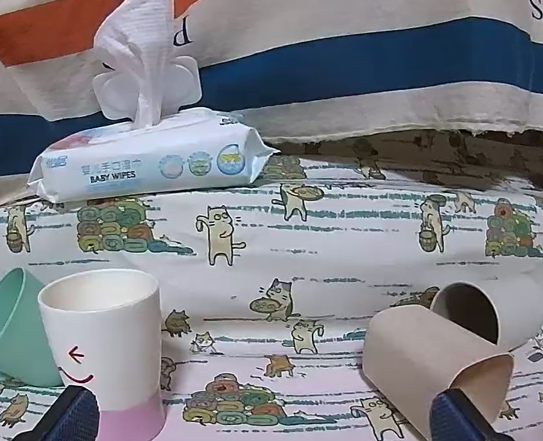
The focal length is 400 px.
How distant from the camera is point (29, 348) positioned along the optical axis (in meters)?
0.253

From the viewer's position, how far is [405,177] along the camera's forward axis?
0.437m

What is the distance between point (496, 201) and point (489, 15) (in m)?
0.190

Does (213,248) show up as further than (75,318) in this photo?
Yes

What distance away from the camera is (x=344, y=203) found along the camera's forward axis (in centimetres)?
34.9

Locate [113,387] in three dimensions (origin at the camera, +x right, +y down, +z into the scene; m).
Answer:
(-0.093, 0.096, 0.203)

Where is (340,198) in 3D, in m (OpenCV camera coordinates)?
(0.062, -0.021, 0.350)

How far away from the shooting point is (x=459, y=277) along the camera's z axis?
1.165ft

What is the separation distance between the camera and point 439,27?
32.9 centimetres

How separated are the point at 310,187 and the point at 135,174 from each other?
15.3 cm

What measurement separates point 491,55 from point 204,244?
0.318 m

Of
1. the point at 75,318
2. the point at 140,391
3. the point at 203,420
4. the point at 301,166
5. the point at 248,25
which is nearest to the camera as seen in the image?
the point at 75,318

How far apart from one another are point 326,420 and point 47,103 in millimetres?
414

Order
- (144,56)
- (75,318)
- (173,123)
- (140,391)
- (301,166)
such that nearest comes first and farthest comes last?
(75,318)
(140,391)
(144,56)
(173,123)
(301,166)

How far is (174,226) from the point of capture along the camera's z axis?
33.5 centimetres

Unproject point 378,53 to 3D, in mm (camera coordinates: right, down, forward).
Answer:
(107, -171, 366)

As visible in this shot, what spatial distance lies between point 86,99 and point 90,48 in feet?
0.192

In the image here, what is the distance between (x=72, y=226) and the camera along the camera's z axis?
0.329m

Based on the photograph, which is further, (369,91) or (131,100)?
(369,91)

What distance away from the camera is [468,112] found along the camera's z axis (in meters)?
0.323

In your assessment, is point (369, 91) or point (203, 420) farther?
point (369, 91)

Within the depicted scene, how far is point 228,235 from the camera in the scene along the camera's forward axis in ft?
1.101

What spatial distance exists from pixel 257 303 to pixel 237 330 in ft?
0.125
